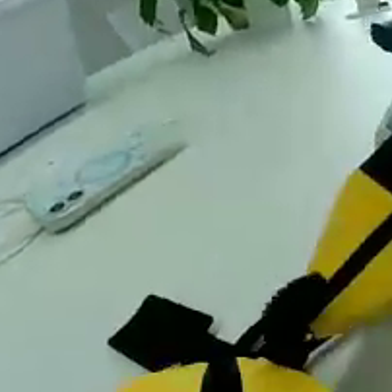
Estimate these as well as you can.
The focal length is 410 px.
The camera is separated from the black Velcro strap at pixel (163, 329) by 179 millimetres.
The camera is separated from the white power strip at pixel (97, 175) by 343 millimetres.
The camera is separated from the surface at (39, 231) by 319 millimetres.
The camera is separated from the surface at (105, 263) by 249 millimetres.
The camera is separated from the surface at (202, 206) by 268 millimetres.
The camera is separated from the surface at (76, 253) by 271 millimetres.
